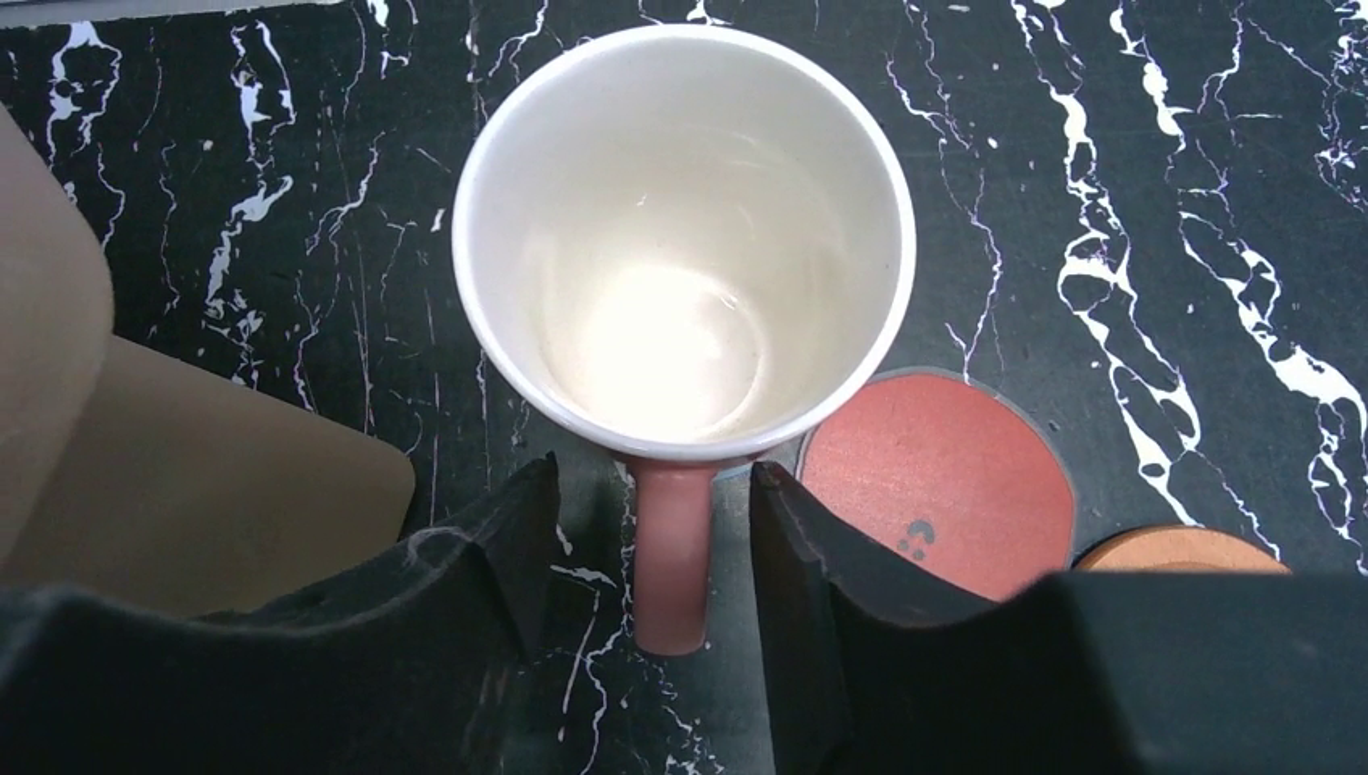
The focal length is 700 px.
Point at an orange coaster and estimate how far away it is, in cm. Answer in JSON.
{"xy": [1194, 549], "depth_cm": 21.0}
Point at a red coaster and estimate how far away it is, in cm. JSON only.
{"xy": [928, 464], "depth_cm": 21.9}
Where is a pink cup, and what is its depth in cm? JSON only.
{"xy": [686, 234], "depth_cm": 16.2}
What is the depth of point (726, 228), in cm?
15.9
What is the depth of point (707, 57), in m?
0.131
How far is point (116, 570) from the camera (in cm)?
9.7
